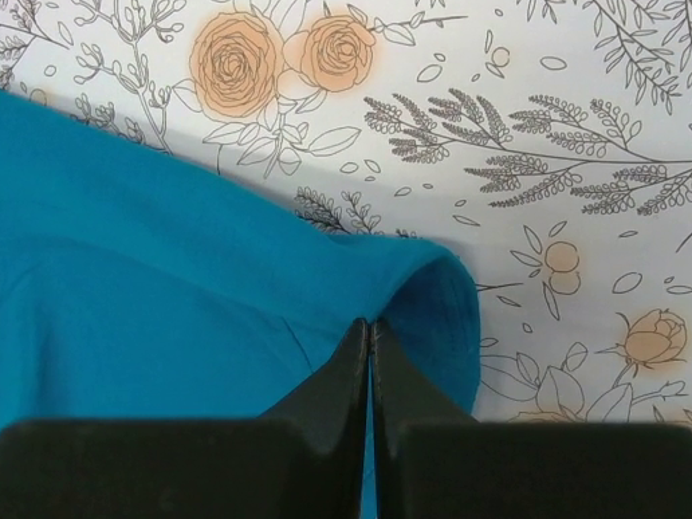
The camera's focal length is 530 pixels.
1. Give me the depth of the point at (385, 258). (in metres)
The point at (385, 258) sits about 0.17 m away.
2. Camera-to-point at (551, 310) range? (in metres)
Approximately 0.17 m.
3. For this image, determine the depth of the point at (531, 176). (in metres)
Roughly 0.17 m from the viewpoint.
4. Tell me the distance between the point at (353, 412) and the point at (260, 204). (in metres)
My estimate is 0.12 m.
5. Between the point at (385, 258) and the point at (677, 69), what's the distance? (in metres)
Just about 0.10 m.
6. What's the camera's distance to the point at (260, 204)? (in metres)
0.19 m, roughly.
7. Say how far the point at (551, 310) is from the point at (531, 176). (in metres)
That's roughly 0.04 m.
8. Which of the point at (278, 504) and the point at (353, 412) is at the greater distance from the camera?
The more distant is the point at (353, 412).
